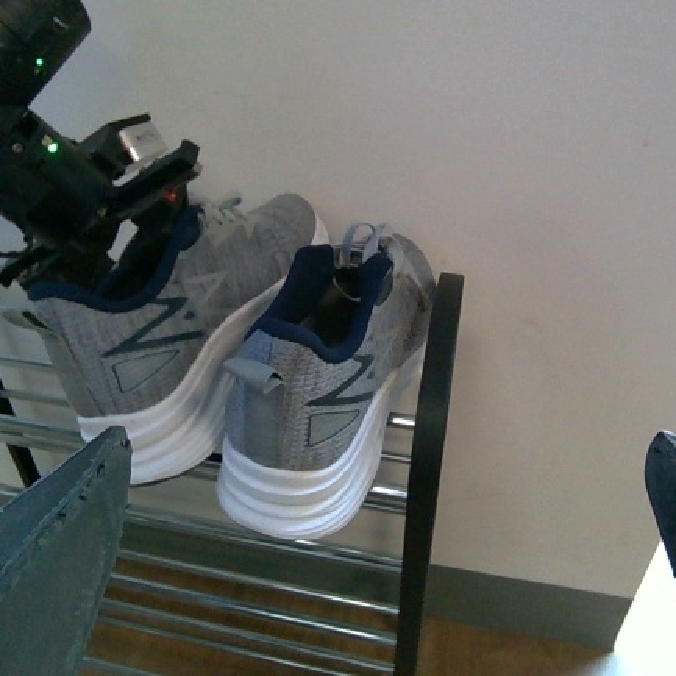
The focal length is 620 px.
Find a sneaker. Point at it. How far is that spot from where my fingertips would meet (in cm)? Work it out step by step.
Where the fingertips would meet: pixel (385, 448), depth ≈ 10.0 cm
Sneaker: pixel (325, 356), depth ≈ 29.5 cm
Forward = object depth - fingertip depth = 29.5 - 10.0 = 19.5 cm
Right of the fingertips ≈ -1.3 cm
Down from the fingertips ≈ 0.0 cm
Total distance = √(forward² + right² + down²) = √(19.5² + (-1.3)² + 0.0²) = 19.5 cm
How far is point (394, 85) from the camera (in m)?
0.46
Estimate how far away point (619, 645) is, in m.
0.82
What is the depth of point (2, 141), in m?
0.31
